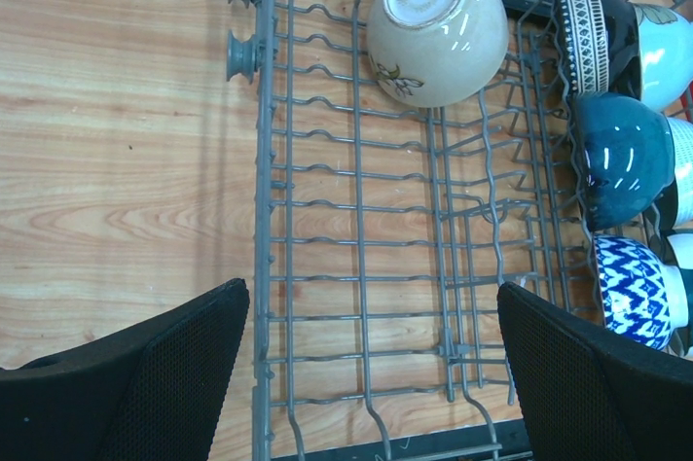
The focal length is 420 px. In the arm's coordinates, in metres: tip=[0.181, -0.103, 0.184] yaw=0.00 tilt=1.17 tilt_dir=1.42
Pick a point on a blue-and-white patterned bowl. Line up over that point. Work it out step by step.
Blue-and-white patterned bowl: pixel (630, 266)
Spot straight below the gripper: (292, 321)
Offset right in the image ≈ 0.234 m
Offset up in the image ≈ 0.043 m
Image right, in the arm's axes = (cos(yaw), sin(yaw)) = (cos(0.00), sin(0.00)) = (1.000, 0.000)
Image up, in the arm's axes = (-sin(yaw), cos(yaw)) = (0.000, 1.000)
Move = offset right × image right + offset up × image up = 0.234 × (1.000, 0.000) + 0.043 × (0.000, 1.000) = (0.234, 0.043) m
Goal = tip + move = (0.181, -0.103) + (0.234, 0.043) = (0.415, -0.060) m
Distance to move = √(0.234² + 0.043²) = 0.238 m
Already lined up (within 0.02 m)? 0.238 ≥ 0.02, so no
